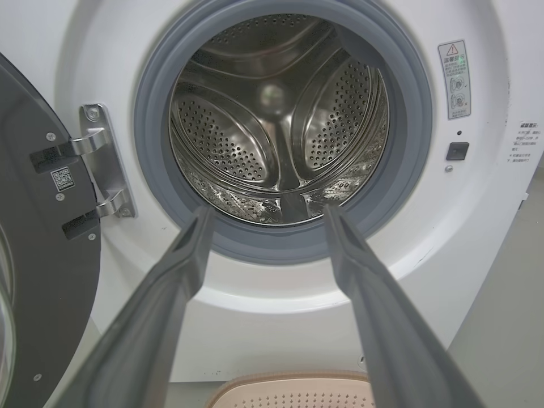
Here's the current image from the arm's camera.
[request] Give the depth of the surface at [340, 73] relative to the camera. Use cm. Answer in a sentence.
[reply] The distance between the lens and the surface at [340, 73] is 65.1 centimeters.
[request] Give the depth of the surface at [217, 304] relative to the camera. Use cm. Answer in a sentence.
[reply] The distance between the lens and the surface at [217, 304] is 42.3 centimeters.
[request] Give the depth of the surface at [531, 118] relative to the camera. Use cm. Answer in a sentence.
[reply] The distance between the lens and the surface at [531, 118] is 28.4 centimeters.
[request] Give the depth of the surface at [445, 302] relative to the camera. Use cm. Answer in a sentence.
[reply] The distance between the lens and the surface at [445, 302] is 43.5 centimeters.
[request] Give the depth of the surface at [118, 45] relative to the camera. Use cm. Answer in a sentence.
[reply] The distance between the lens and the surface at [118, 45] is 26.3 centimeters.
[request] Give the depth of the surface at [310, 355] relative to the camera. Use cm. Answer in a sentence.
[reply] The distance between the lens and the surface at [310, 355] is 49.7 centimeters.
